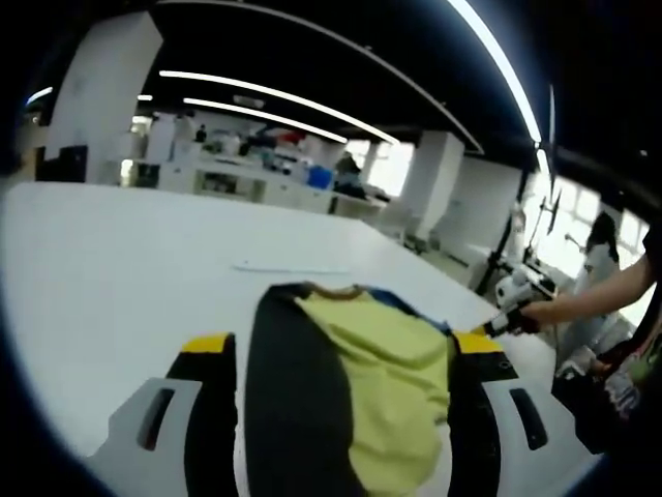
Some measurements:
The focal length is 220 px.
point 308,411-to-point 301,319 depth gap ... 131 millimetres
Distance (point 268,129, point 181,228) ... 5747 millimetres
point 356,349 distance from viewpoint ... 275 millimetres
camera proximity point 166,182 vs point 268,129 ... Point 166,182
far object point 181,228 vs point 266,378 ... Point 181,228
